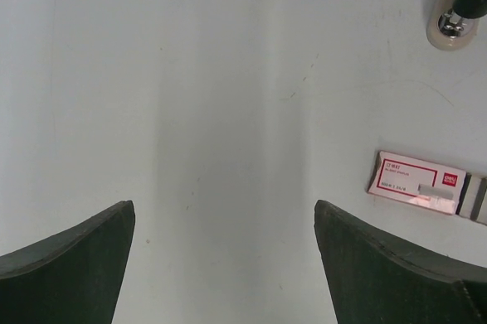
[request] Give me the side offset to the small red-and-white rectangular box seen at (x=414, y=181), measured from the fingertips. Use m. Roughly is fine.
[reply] right: 0.17 m
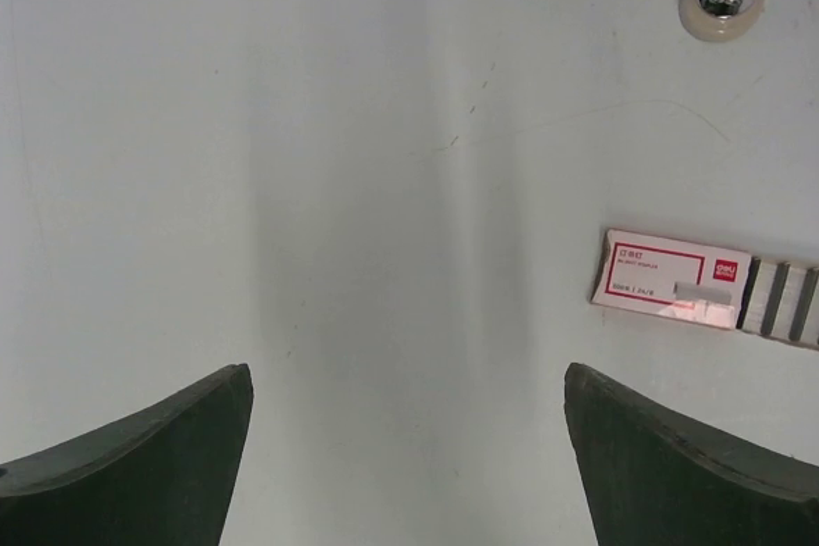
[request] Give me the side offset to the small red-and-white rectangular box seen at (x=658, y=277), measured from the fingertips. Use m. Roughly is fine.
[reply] right: 0.13 m
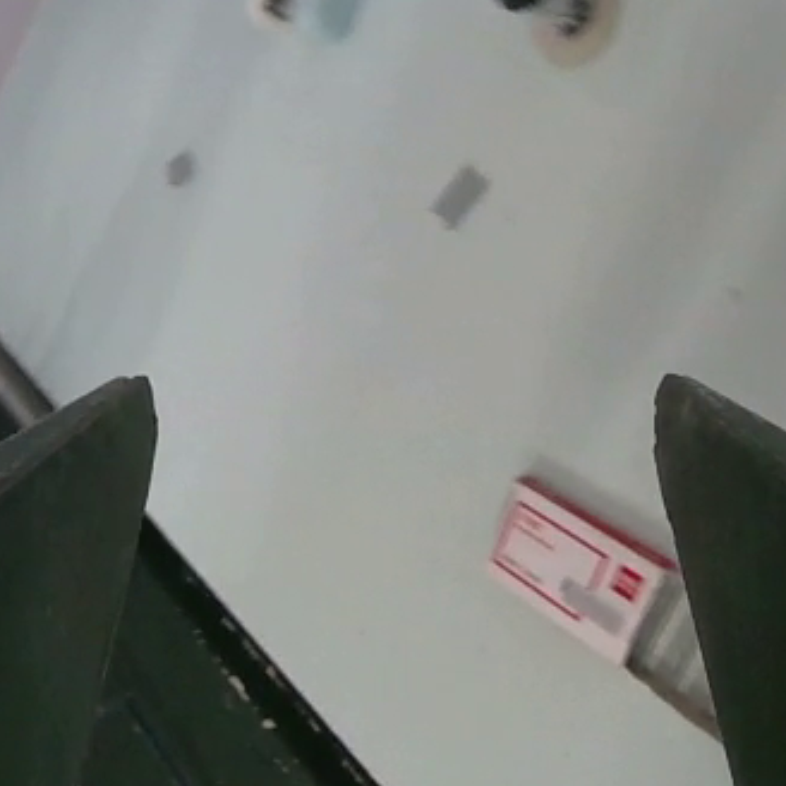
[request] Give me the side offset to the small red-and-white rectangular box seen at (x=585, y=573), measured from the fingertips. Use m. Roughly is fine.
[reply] right: 0.07 m
